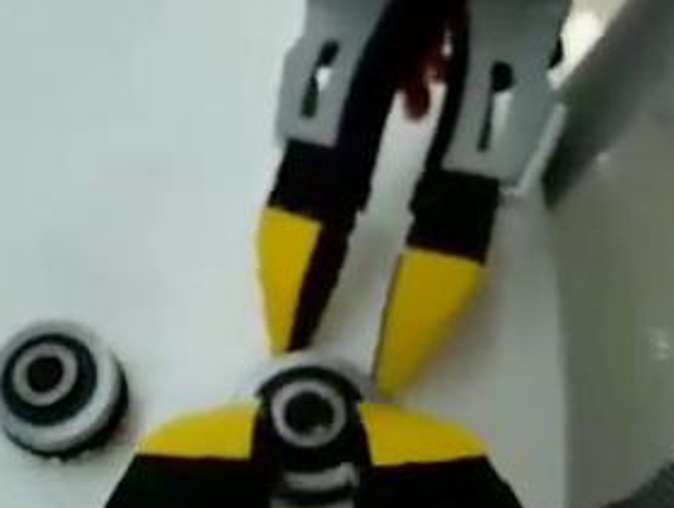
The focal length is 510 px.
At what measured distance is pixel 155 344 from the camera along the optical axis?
0.531 feet

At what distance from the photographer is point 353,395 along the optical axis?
0.137 metres

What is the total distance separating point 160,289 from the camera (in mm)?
176

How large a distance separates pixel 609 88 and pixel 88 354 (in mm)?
254

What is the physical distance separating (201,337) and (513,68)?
127 mm

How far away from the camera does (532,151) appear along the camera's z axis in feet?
0.418

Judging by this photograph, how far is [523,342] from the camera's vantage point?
0.172 m

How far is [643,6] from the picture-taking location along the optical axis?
0.200 metres

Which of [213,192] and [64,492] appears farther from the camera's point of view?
[213,192]

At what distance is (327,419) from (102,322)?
3.37 inches

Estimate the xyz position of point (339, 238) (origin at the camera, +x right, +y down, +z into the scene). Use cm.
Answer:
(0.1, -0.5, 15.9)

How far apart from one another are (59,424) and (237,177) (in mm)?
130

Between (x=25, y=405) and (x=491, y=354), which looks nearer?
(x=25, y=405)

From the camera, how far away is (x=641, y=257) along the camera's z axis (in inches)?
7.99

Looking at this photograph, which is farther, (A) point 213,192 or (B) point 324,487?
(A) point 213,192

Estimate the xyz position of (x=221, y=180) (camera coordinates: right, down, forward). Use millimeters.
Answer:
(-50, -31, 215)

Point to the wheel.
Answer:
[308,419]

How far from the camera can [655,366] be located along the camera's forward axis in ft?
0.593
